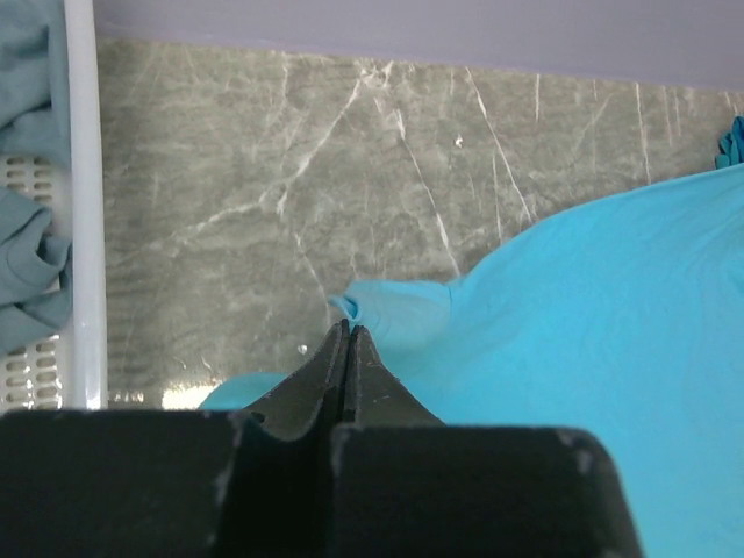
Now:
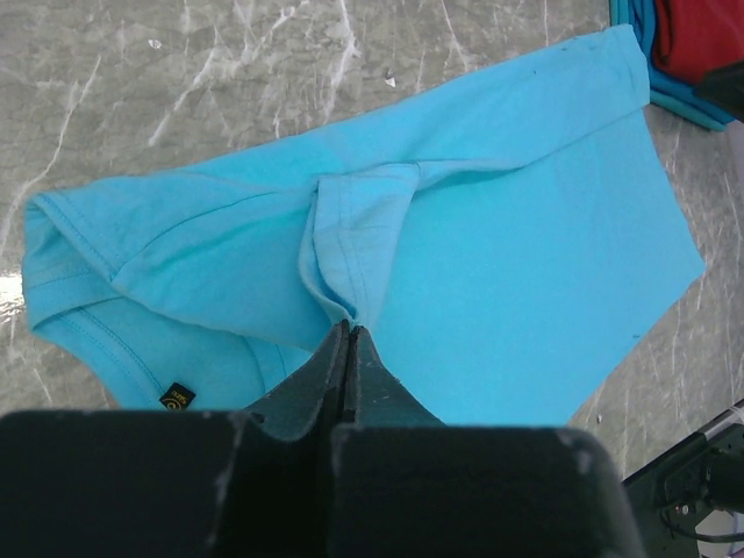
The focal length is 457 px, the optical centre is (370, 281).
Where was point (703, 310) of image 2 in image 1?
out of view
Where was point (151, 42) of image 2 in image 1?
[299, 348]
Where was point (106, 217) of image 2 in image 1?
hidden
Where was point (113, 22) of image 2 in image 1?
[272, 337]
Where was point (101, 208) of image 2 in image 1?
hidden
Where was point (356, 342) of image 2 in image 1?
on the gripper
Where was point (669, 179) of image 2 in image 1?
out of view
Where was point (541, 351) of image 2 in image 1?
out of view
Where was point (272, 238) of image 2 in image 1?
hidden
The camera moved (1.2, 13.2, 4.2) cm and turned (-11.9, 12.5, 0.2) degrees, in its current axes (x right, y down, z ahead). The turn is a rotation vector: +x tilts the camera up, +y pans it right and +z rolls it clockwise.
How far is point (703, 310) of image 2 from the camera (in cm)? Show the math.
Match in image 1: out of view, so can't triangulate
Estimated depth ≈ 58.4 cm
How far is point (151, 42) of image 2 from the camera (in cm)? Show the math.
Match in image 1: (299, 348)
Lens distortion: small
With the camera's turn undone = (299, 348) rotated by (11.9, -12.5, -0.2) degrees = (192, 254)
Shift in y = 254 - 42 = 212 px
Pixels from centre = 254 - 281 = -27 px
Depth = (focal length × move down - pixels from centre × move ahead) / shift = (457 × 13.2 - (-27) × 4.2) / 212 = (6032.4 - (-113.4)) / 212 = 6145.8 / 212 = 29.0 cm
